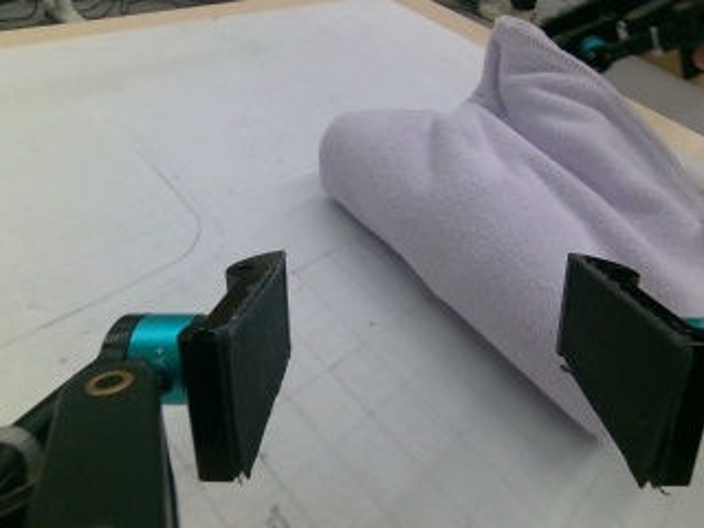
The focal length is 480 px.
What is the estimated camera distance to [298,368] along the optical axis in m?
0.186

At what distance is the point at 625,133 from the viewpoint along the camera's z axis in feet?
0.646

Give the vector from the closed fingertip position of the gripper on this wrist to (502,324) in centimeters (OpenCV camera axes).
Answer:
(4.3, 1.6, 7.0)

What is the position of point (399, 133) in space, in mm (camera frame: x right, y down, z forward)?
(22, -60, 217)

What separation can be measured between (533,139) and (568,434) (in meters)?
0.125

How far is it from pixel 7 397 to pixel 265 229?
0.118 meters

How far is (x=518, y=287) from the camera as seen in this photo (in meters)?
0.175

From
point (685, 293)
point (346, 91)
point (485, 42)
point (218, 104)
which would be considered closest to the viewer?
point (685, 293)

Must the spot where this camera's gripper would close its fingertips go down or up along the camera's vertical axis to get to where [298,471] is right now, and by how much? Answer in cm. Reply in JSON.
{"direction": "down", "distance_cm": 6.2}

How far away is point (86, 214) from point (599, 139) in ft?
0.758

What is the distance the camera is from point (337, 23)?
43.1 cm

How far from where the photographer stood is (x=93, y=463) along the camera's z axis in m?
0.054

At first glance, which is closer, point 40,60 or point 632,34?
point 632,34

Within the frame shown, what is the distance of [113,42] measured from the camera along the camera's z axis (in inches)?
13.65

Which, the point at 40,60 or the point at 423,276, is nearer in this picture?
the point at 423,276

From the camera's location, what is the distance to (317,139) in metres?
0.296

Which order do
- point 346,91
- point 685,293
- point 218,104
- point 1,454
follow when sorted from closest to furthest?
point 1,454, point 685,293, point 218,104, point 346,91

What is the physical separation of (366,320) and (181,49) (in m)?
0.268

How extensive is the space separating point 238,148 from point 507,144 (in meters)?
0.153

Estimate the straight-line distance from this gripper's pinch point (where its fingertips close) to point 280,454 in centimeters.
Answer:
8.5

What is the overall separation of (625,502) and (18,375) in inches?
8.60

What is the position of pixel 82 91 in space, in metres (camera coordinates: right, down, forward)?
(-0.164, -0.105, 0.299)

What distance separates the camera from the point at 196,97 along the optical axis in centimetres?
31.0

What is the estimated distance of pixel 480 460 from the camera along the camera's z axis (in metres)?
0.168

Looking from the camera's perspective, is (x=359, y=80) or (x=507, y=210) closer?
(x=507, y=210)

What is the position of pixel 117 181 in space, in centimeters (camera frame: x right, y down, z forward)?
(-11.7, -4.2, 24.6)

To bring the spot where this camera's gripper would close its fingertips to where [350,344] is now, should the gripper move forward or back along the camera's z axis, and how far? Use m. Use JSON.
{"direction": "forward", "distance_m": 0.084}
